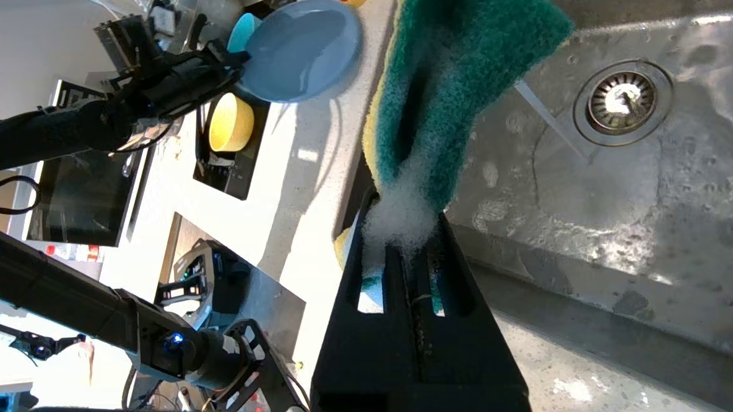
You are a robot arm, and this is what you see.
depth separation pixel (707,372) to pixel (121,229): 100.7 cm.
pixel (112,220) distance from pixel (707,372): 152.6 cm.
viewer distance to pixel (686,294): 45.0 cm.
